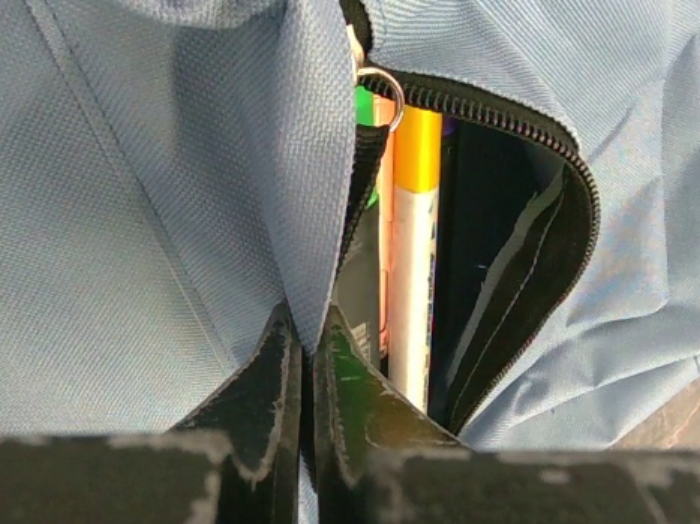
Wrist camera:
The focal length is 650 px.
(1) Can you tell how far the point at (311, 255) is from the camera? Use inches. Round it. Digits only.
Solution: 5
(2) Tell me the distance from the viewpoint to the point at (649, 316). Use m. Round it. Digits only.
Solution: 0.30
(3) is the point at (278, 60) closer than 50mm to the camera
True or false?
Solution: false
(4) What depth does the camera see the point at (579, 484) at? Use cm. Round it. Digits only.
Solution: 3
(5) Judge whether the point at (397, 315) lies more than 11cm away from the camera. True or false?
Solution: true
